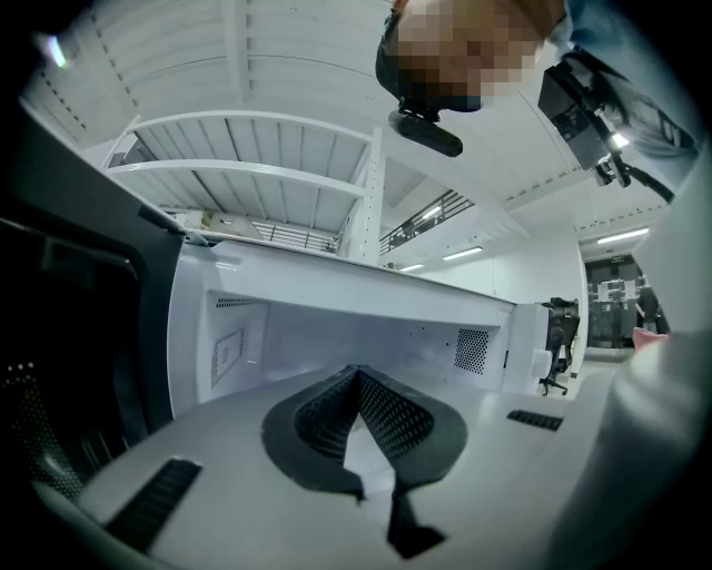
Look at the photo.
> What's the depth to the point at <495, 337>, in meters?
Depth: 0.164 m.
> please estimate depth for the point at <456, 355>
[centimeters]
Roughly 21.2 cm.
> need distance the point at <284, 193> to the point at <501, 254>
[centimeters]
It comes to 445.0 cm.
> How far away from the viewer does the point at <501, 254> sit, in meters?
The camera is 3.166 m from the point at <501, 254>.
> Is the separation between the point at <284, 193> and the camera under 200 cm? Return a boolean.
True
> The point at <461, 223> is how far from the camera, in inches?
That's 122.0 in.
